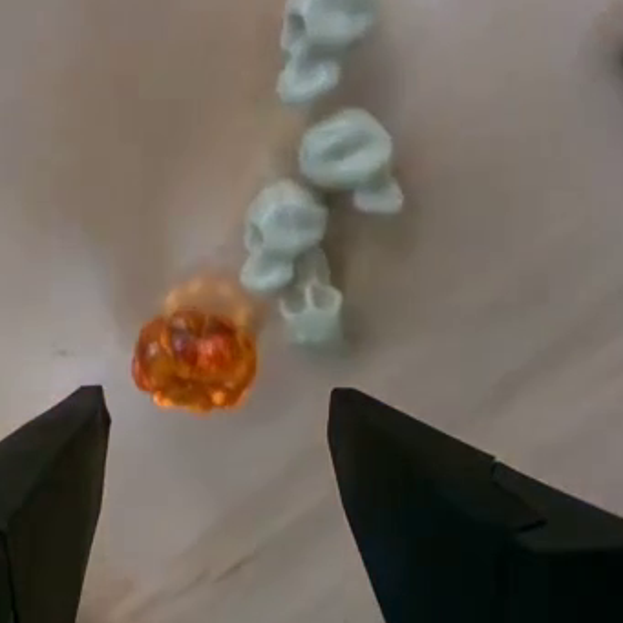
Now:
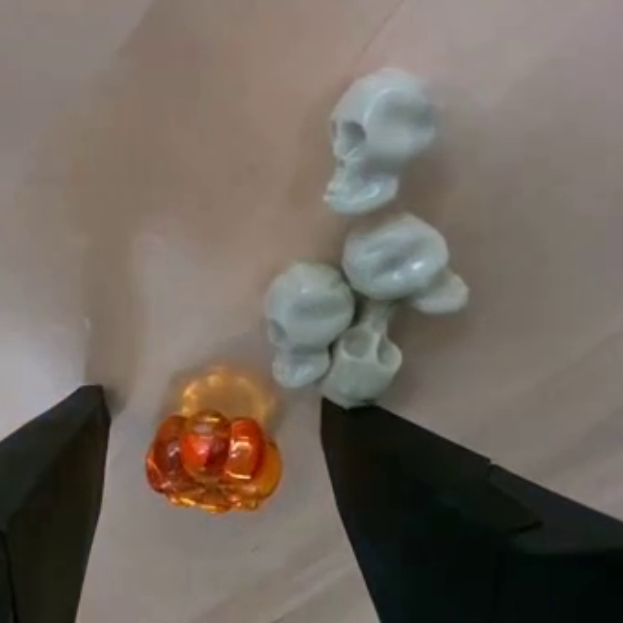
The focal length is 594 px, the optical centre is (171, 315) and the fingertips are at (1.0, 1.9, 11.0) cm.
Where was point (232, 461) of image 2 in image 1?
[212, 360]
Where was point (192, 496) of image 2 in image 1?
[176, 394]
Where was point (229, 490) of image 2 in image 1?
[210, 388]
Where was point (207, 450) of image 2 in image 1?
[188, 350]
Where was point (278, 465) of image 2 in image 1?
[252, 362]
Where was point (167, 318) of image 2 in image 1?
[155, 225]
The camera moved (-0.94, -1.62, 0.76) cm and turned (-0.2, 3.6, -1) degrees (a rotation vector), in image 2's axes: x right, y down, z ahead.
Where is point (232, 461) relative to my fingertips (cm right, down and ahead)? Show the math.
Same point in image 1: (212, 360)
Lens distortion: small
With the camera's turn undone = (212, 360) rotated by (0.2, -3.6, 1) degrees = (174, 358)
Shift in y = 358 - 461 = -103 px
Pixels from centre = 358 - 315 = 43 px
Depth = (focal length * move down - pixels from centre * move ahead) / shift = (594 * (-1.62) - 43 * 0.76) / (-103) = (-962.28 - 32.68) / (-103) = -994.96 / (-103) = 9.7 cm
Right of the camera = (x - centre x) * depth / focal length = (232 - 171) * 9.7 / 594 = 1.0 cm
Down from the camera = (y - centre y) * depth / focal length = (461 - 315) * 9.7 / 594 = 2.4 cm
Offset = (right, down, depth) - fingertips = (1.0, 2.4, 9.7) - (1.0, 1.9, 11.0) = (0.0, 0.5, -1.3) cm
Is that point where the fingertips would close? yes
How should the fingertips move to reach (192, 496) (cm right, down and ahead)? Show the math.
Same point in image 1: (176, 394)
Lens distortion: small
With the camera's turn undone = (176, 394) rotated by (0.2, -3.6, 1) degrees = (137, 392)
Shift in y = 392 - 496 = -104 px
Pixels from centre = 392 - 315 = 77 px
Depth = (focal length * move down - pixels from centre * move ahead) / shift = (594 * (-1.62) - 77 * 0.76) / (-104) = (-962.28 - 58.52) / (-104) = -1020.8 / (-104) = 9.8 cm
Right of the camera = (x - centre x) * depth / focal length = (192 - 171) * 9.8 / 594 = 0.3 cm
Down from the camera = (y - centre y) * depth / focal length = (496 - 315) * 9.8 / 594 = 3.0 cm
Offset = (right, down, depth) - fingertips = (0.3, 3.0, 9.8) - (1.0, 1.9, 11.0) = (-0.7, 1.1, -1.2) cm
Is that point where the fingertips would close? yes
